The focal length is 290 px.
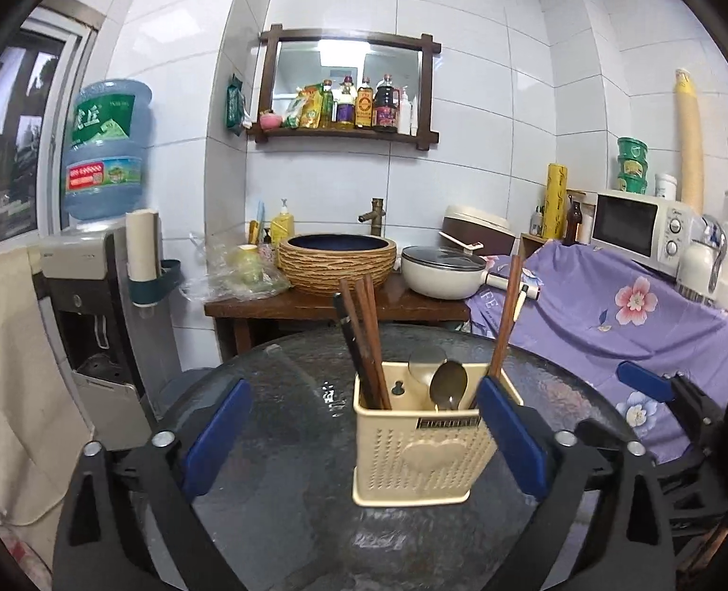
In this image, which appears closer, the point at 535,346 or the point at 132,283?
the point at 132,283

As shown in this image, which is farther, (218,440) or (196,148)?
(196,148)

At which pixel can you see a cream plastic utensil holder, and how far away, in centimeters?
(422, 458), 22.1 centimeters

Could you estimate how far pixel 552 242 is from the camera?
3.402 ft

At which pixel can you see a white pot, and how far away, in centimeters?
(445,276), 81.6 centimeters

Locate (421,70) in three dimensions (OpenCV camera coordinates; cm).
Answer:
(24.5, -95.8, 94.9)

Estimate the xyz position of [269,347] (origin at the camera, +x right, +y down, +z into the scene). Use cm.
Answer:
(-19.5, 10.7, 56.9)

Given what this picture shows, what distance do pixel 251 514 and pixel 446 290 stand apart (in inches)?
29.70

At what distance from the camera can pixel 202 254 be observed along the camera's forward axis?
0.759 m

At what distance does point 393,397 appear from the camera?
0.899ft

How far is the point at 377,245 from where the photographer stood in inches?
41.41

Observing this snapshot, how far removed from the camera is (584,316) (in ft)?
2.396

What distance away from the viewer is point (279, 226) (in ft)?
3.511

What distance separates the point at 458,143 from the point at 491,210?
1.140 feet

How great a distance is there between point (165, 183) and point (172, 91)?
299 mm

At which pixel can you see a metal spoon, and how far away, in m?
[449, 385], 0.225 m

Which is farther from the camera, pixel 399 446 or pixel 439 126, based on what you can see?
pixel 439 126

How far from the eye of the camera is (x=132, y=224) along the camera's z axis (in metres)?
0.499

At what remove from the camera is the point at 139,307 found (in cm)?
57.8

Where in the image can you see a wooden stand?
(334, 305)

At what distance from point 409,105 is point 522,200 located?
0.707 metres

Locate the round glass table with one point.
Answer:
[287,444]

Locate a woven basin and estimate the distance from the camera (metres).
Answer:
(337,267), 0.791 metres
